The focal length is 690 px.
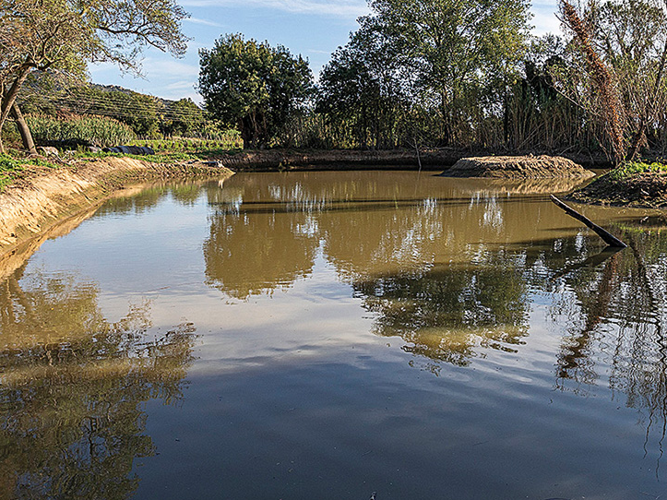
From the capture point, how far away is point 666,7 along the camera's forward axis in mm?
21157

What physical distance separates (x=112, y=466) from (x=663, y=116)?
3427 centimetres

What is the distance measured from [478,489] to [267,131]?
45.3 metres

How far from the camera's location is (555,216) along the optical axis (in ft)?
58.0

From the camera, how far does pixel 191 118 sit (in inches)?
2324

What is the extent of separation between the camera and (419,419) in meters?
5.43

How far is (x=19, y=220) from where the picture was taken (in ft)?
54.1

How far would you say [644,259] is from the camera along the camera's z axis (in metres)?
11.4

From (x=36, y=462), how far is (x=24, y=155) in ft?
81.1

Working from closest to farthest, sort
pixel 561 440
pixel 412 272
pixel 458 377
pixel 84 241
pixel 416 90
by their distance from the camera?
pixel 561 440, pixel 458 377, pixel 412 272, pixel 84 241, pixel 416 90

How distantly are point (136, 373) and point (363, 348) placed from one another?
2186mm

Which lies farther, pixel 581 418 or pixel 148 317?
pixel 148 317

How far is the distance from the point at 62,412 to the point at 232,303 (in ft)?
12.2

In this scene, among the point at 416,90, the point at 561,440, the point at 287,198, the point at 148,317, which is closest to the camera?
the point at 561,440

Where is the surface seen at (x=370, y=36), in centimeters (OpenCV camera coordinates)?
(273, -1492, 4676)

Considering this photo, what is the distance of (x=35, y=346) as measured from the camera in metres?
7.98

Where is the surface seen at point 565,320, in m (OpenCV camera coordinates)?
(2.80, 0.84, 7.95)

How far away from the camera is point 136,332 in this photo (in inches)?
330

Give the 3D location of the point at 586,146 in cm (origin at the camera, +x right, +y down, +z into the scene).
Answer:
(1504, -615, 3847)

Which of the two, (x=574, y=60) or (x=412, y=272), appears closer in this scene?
(x=412, y=272)

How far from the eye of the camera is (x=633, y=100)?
23.3 meters

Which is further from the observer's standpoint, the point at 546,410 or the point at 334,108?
the point at 334,108

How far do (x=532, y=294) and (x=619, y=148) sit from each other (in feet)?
53.5
